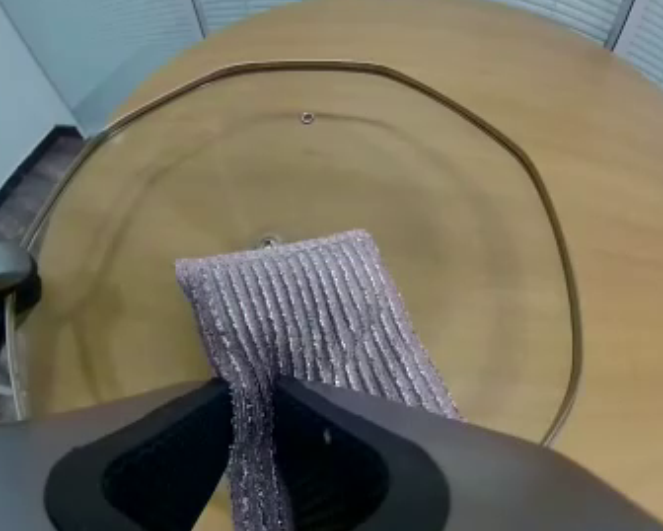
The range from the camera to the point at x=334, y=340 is 11.8 centimeters.
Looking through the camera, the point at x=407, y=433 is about 7.5 centimeters away.
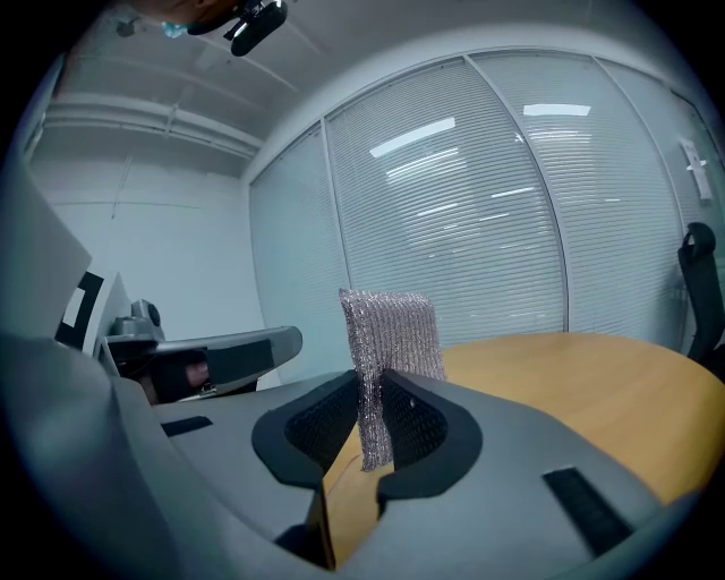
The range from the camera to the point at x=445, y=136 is 62.3 centimeters.
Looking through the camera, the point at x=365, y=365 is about 10.6 centimeters away.
